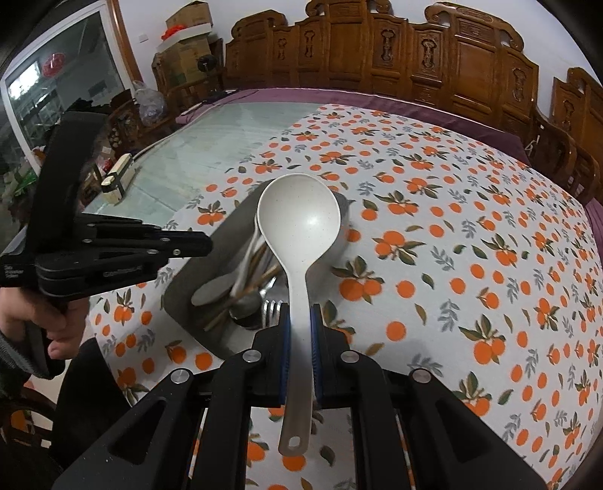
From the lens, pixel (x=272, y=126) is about 545 mm away.
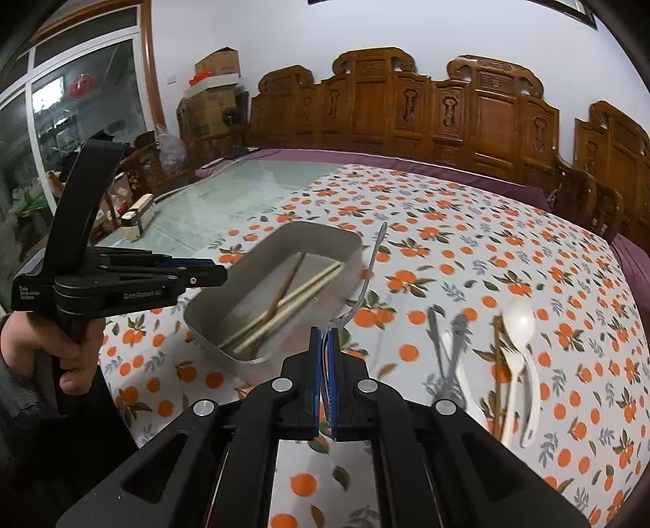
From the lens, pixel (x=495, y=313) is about 251 mm away.
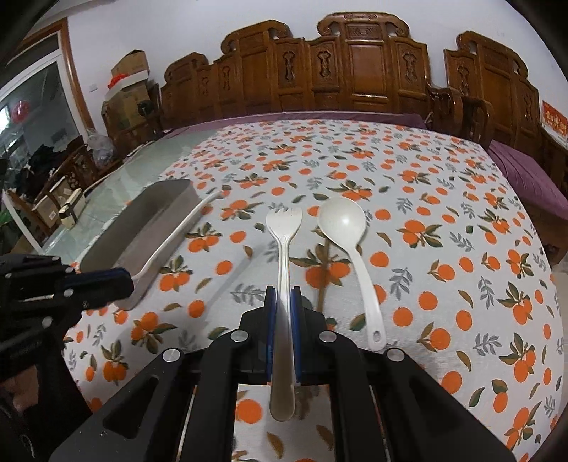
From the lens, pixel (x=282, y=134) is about 526 mm away.
